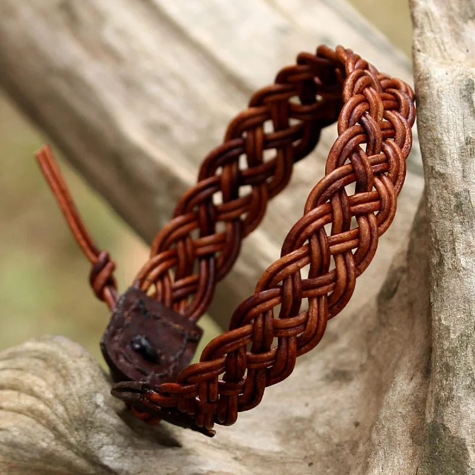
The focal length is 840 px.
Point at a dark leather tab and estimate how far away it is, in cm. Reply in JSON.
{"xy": [148, 340], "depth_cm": 15.4}
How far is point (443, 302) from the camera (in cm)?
13.0
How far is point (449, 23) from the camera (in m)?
0.15
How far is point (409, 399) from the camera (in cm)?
13.4
